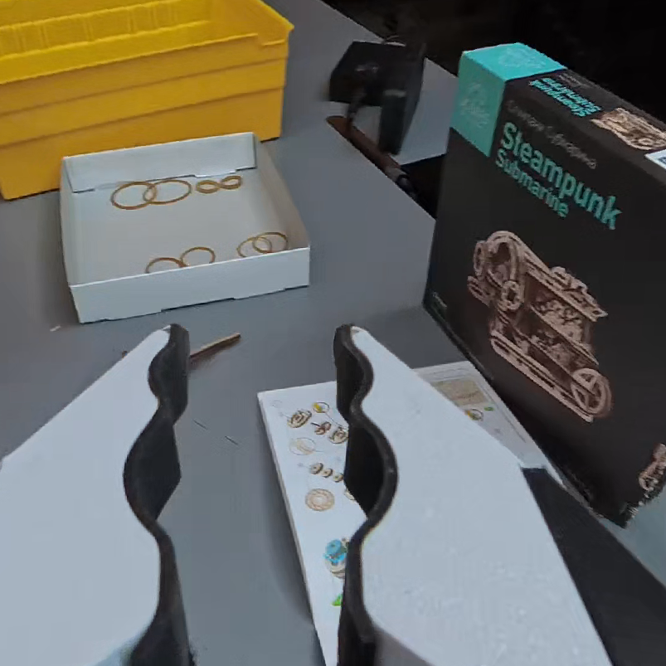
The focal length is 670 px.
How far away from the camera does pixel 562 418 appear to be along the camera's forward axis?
1.201 feet

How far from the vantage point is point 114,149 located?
59.1cm

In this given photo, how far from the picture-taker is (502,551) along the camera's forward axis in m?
0.081

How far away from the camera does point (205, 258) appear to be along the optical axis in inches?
20.48
